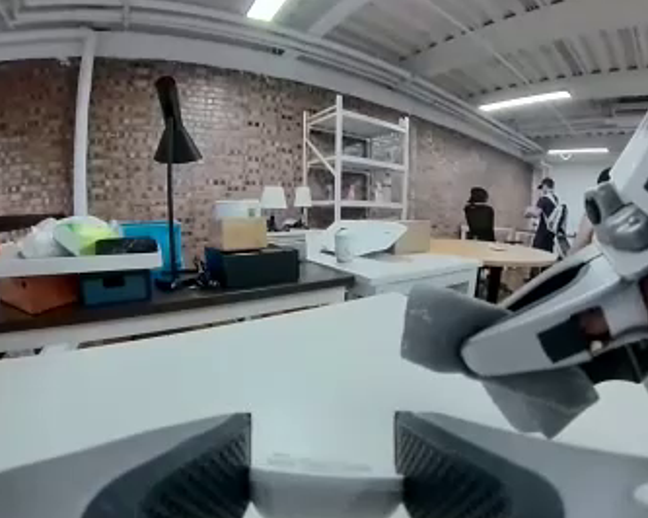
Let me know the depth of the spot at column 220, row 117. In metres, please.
2.530
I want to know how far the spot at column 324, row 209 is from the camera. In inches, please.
125.7
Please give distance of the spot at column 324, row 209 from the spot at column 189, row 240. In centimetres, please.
143.9
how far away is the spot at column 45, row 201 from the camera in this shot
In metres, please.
1.845
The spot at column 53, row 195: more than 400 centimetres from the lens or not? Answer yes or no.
No.
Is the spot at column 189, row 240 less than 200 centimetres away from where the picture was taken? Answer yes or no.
No.
